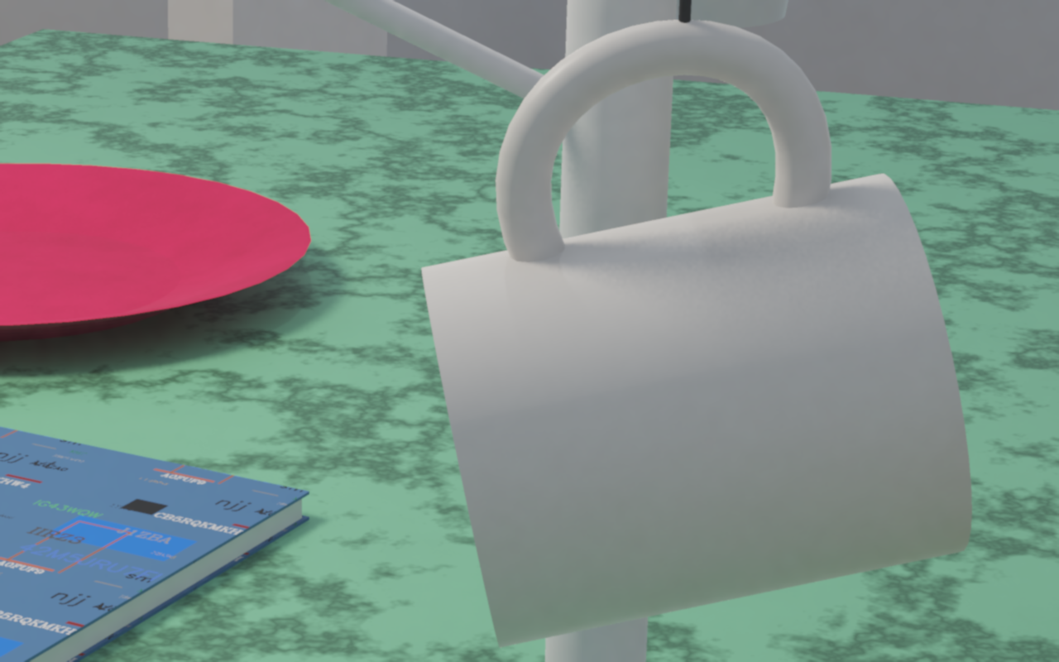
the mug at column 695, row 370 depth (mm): 433
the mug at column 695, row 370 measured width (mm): 86
